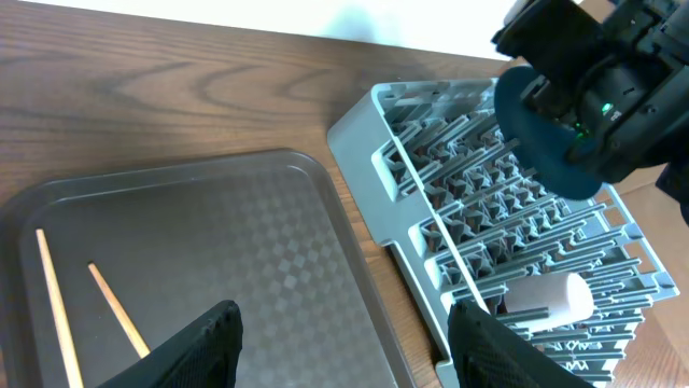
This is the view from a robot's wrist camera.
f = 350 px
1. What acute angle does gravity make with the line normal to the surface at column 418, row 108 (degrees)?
approx. 77 degrees
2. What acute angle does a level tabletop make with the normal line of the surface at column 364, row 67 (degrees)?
approx. 90 degrees
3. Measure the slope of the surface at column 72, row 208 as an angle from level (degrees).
approx. 4 degrees
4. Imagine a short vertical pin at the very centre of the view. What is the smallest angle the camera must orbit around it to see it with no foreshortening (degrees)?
approx. 50 degrees
